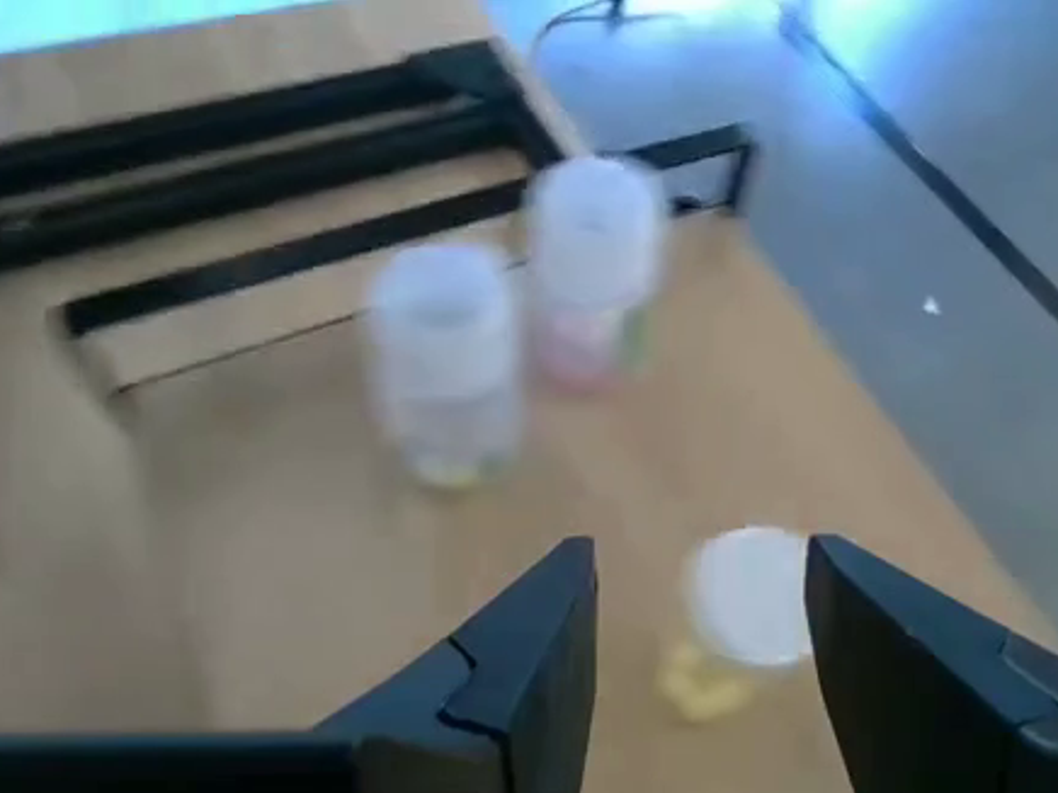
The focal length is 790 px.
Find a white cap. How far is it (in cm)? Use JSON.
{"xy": [751, 561], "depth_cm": 14.4}
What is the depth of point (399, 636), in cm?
18.9
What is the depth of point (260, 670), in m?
0.180
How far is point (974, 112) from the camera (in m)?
2.069
